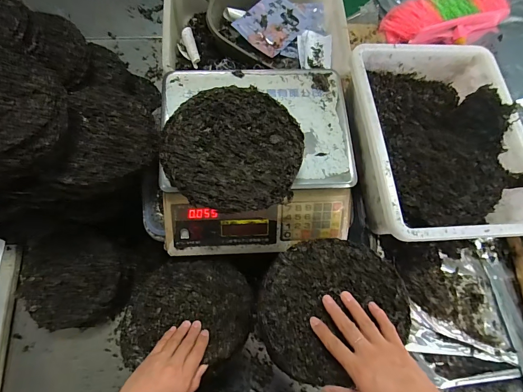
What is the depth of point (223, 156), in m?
0.46
